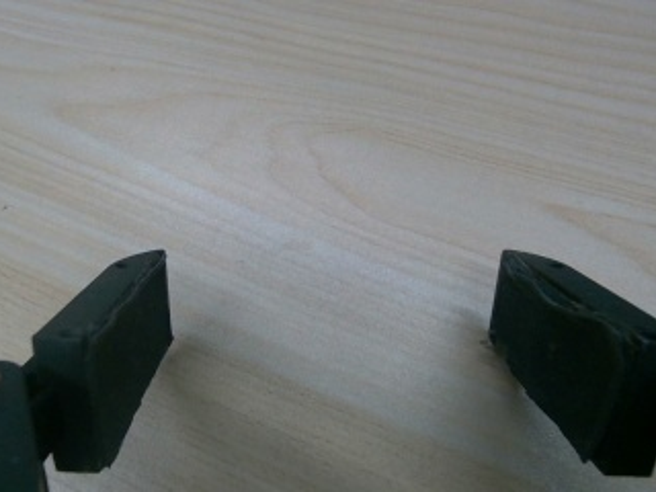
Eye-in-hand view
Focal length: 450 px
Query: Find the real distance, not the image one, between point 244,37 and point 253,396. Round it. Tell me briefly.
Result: Just about 5 in.
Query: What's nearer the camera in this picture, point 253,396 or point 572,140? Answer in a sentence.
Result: That would be point 253,396.
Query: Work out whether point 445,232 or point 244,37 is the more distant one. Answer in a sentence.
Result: My answer is point 244,37.
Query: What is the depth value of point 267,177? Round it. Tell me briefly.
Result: About 5 in from the camera.
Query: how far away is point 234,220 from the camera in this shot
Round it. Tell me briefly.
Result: Somewhere near 5 in.
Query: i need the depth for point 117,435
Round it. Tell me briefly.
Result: Somewhere near 3 in.
